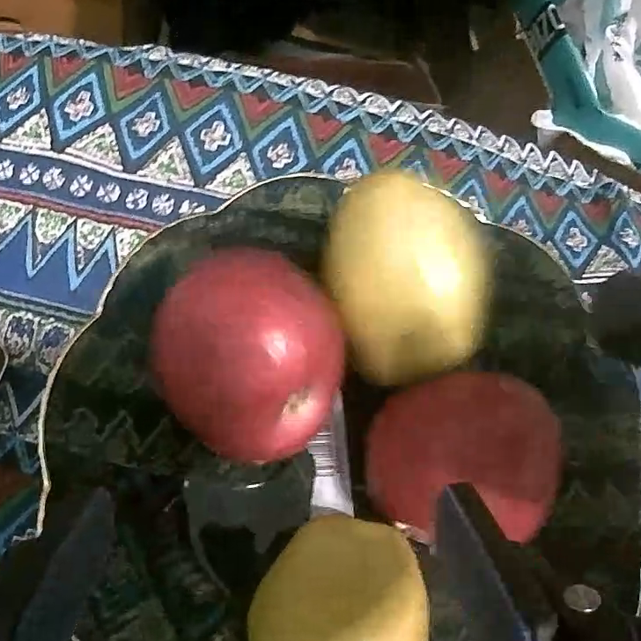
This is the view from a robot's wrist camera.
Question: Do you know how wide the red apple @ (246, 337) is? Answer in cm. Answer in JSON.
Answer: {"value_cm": 6.6}

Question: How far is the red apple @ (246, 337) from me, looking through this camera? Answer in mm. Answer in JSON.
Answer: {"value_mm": 162}

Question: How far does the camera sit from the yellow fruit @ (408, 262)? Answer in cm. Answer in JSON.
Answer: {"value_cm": 18.0}

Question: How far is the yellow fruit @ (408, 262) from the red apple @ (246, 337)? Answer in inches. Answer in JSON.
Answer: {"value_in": 2.5}

